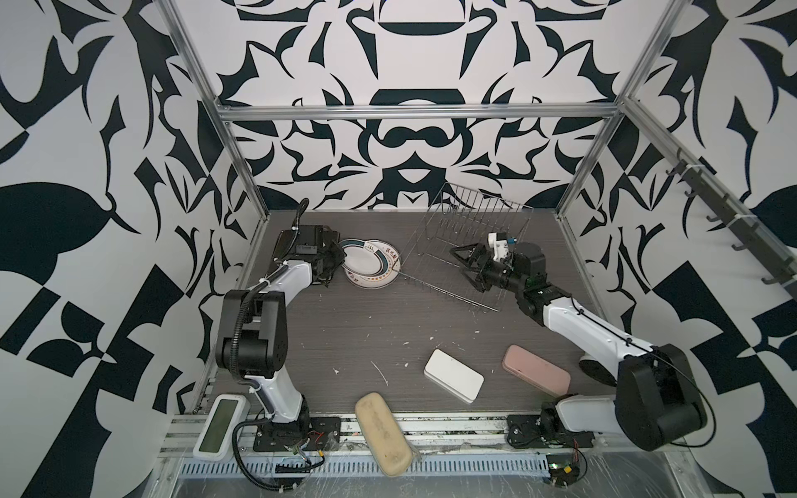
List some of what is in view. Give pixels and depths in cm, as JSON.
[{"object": "slotted cable duct", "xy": [448, 466], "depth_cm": 71.6}, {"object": "small circuit board", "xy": [563, 468], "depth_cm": 71.8}, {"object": "white rectangular case", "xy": [443, 370], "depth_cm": 80.9}, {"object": "beige oblong case", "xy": [386, 439], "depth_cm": 70.9}]
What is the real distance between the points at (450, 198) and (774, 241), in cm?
85.6
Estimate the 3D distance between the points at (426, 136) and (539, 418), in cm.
84.7
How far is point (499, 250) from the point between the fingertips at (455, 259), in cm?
11.5
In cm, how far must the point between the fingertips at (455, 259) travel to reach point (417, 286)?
20.1
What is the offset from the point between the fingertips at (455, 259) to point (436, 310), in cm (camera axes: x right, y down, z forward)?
-3.7, 16.3, 14.0
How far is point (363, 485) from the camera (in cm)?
69.2
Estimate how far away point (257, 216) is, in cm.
126.7
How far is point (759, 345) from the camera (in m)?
0.590
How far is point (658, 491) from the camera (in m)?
0.684
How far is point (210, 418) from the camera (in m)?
0.737
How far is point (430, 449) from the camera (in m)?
0.736
